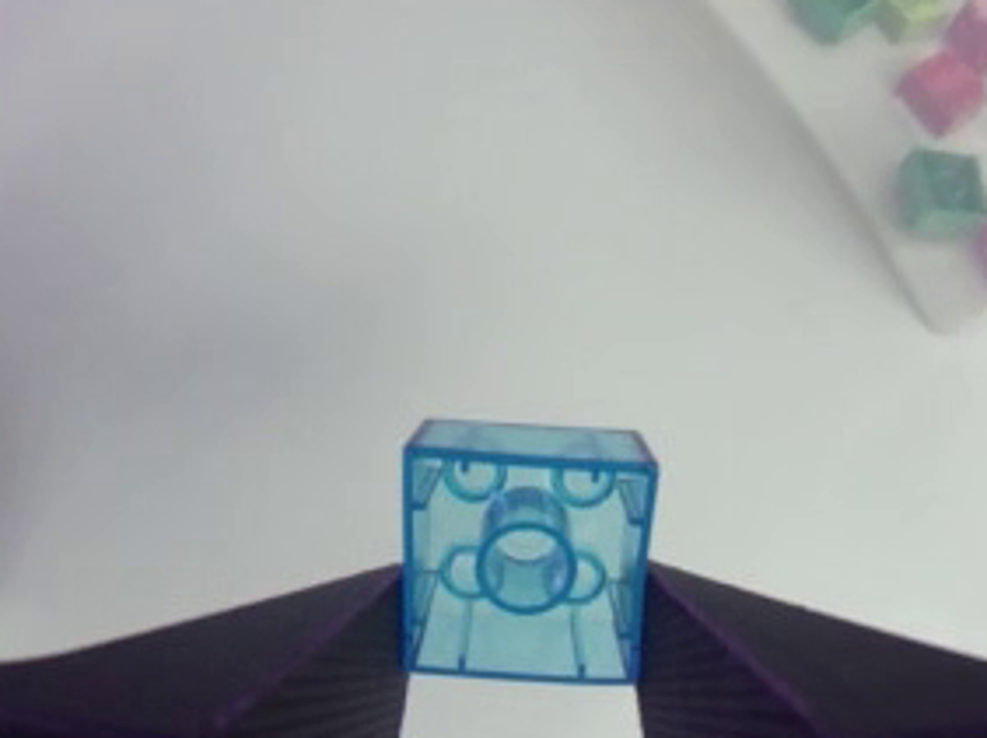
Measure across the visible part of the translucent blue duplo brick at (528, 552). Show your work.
Actual size ≈ 3.1 cm
Opposite edges: (405, 545), (650, 560)
Apparent size = √((650 - 405)² + (560 - 545)²) = 245 px
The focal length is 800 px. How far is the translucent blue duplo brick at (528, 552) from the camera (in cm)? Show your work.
Distance from the camera = focal length × actual size / apparent size = 800 × 3.1 / 245 = 10.1 cm
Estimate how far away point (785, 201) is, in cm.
31.1
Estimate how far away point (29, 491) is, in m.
0.280
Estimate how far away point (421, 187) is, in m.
0.316
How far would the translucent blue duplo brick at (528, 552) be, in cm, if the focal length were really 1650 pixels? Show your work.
Distance from the camera = focal length × actual size / apparent size = 1650 × 3.1 / 245 = 20.9 cm
